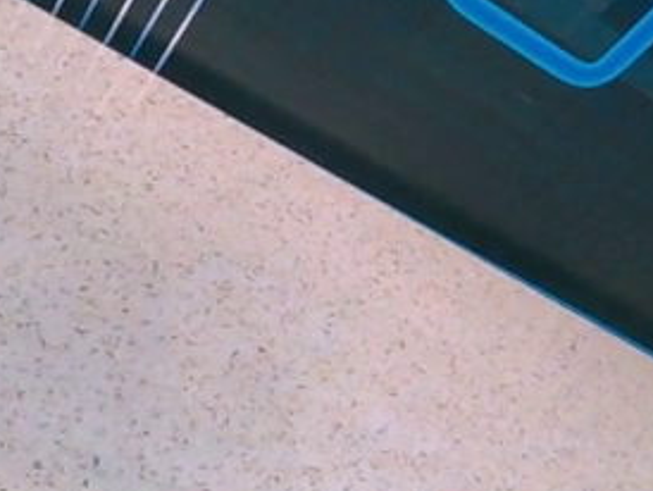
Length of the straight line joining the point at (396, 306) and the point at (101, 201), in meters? around 0.199 m
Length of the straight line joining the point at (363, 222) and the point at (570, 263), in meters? around 0.176 m
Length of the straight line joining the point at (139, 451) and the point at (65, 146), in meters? around 0.183 m
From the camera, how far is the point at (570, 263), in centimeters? around 69.9 cm
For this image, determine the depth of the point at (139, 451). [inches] around 17.1 in
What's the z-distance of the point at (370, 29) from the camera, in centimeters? around 57.9 cm
